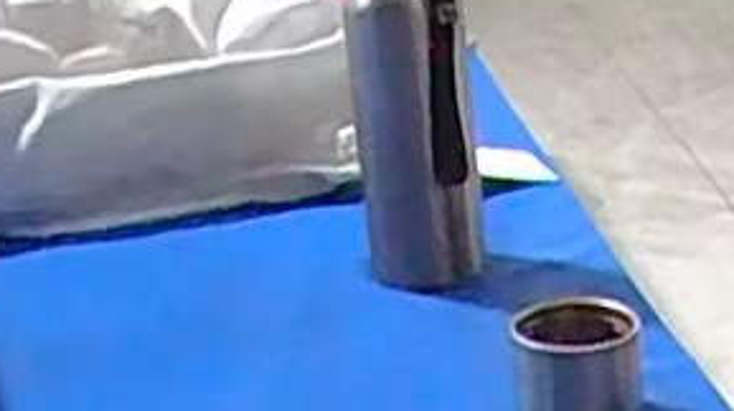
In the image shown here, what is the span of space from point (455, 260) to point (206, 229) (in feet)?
0.574

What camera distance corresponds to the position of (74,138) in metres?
1.010

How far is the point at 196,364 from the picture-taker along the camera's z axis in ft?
3.146

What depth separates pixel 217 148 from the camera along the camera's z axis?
1043 mm

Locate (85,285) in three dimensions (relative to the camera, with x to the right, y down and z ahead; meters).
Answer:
(-0.183, 0.052, 0.973)

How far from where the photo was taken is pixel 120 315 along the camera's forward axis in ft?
3.148

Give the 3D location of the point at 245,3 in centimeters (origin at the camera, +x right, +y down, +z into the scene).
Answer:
(-9.3, -15.4, 112.1)

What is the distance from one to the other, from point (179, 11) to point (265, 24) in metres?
0.065

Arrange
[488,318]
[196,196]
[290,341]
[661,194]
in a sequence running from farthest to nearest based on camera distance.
[661,194] → [196,196] → [290,341] → [488,318]

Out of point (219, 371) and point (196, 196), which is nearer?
point (219, 371)

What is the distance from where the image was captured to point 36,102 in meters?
0.999

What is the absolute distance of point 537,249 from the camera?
0.927 metres

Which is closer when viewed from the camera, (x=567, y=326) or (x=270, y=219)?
(x=567, y=326)

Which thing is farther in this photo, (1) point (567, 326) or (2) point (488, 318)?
(2) point (488, 318)

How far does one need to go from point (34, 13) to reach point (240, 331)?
0.835 feet

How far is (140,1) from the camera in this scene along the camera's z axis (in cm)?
104.7

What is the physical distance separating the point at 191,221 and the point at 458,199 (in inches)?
8.88

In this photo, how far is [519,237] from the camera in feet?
3.139

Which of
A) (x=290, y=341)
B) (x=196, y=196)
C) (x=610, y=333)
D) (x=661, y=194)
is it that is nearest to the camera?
(x=610, y=333)

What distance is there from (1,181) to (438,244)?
0.289 metres

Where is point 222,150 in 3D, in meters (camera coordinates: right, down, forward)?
(-0.102, -0.039, 1.043)

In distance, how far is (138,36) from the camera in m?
1.050

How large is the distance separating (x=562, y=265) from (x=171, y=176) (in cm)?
29.8
